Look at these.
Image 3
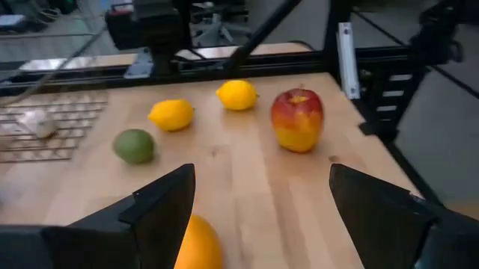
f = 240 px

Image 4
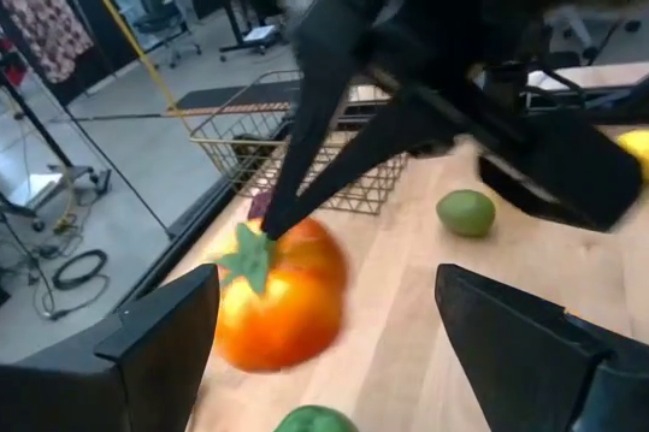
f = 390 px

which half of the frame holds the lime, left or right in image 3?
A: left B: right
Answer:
A
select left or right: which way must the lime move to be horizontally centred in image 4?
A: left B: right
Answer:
A
